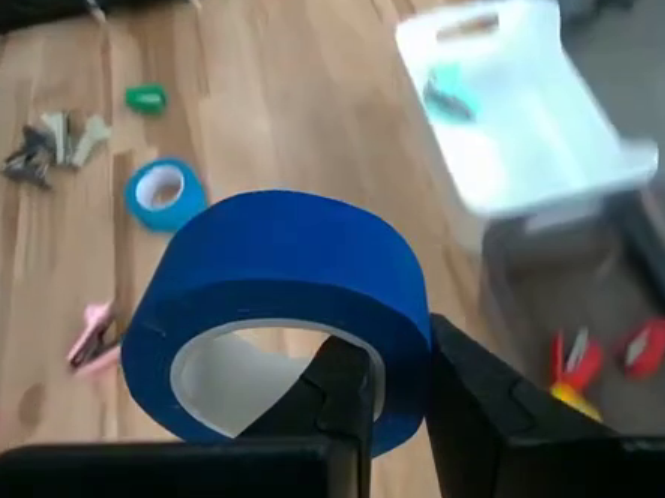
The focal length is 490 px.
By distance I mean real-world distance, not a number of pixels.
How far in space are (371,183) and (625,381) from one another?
24.5cm

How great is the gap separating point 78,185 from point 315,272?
1.466 feet

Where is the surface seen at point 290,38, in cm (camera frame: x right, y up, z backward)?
(-4.4, 22.5, -52.0)

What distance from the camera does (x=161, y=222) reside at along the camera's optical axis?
0.410 meters

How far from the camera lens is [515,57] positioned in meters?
0.429

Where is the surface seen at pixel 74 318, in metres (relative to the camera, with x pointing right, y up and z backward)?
(-0.207, -0.056, -0.398)

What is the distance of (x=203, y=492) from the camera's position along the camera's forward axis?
0.120 feet

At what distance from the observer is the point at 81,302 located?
40.4 centimetres

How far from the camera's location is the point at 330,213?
95mm

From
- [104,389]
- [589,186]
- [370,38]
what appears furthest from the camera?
[370,38]

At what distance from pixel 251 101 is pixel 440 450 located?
0.450m

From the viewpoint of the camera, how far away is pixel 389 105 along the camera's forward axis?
0.462m

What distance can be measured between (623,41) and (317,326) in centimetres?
193.4

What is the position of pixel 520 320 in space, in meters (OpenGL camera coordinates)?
(0.139, -0.053, -0.353)

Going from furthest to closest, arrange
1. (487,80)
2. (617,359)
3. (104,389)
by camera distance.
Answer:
(487,80), (104,389), (617,359)

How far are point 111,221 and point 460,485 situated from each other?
426 mm

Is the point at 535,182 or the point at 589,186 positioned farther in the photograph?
the point at 535,182

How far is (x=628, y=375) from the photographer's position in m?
0.326

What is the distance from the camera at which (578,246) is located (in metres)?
0.371

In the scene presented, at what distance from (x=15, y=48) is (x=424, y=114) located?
1.604 ft

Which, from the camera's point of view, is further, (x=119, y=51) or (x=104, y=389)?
(x=119, y=51)

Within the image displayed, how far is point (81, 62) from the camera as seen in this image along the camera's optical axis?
53.9 centimetres
